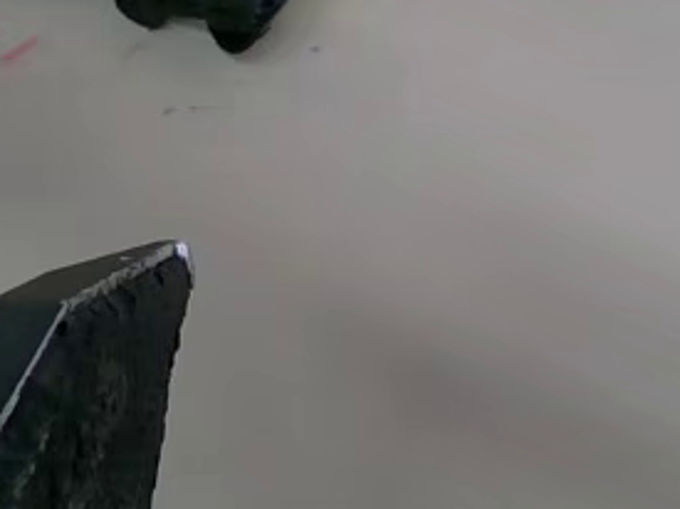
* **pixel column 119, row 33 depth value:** 23.5 centimetres
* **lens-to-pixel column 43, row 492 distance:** 7.1 centimetres
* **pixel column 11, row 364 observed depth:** 7.1 centimetres
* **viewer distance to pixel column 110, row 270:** 8.9 centimetres
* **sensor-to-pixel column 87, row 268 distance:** 9.0 centimetres
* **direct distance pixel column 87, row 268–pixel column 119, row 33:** 15.8 centimetres
